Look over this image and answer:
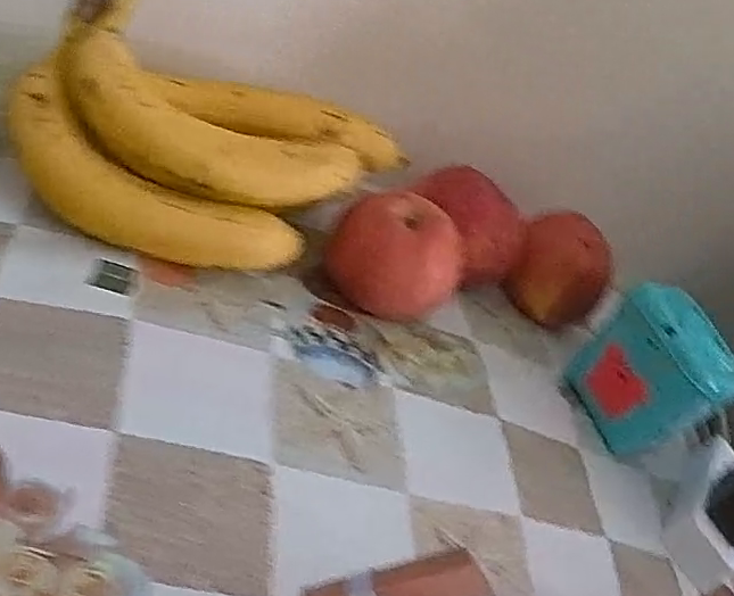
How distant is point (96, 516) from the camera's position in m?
0.230

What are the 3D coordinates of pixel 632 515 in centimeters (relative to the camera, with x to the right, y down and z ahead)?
(16.4, 11.7, 38.6)

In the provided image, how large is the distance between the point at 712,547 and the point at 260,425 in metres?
0.282

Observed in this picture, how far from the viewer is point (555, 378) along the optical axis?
0.442 metres

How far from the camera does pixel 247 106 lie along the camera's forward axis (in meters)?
0.373

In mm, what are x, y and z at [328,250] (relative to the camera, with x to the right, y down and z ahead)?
(-20, -26, 385)

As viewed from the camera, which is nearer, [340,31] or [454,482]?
[454,482]

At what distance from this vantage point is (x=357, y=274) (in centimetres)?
37.2

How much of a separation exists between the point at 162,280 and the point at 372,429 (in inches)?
4.96

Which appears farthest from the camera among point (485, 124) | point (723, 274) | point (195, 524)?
point (723, 274)

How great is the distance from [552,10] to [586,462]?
0.955ft

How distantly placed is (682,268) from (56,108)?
1.663 feet

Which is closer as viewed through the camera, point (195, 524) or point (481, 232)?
point (195, 524)

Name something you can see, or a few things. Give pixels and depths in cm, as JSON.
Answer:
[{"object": "teal container", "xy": [651, 371], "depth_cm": 39.1}]

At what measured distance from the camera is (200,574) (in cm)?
23.4

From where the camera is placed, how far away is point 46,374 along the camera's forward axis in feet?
0.863

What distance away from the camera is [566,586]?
318 millimetres

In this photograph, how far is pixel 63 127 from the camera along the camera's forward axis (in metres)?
0.323
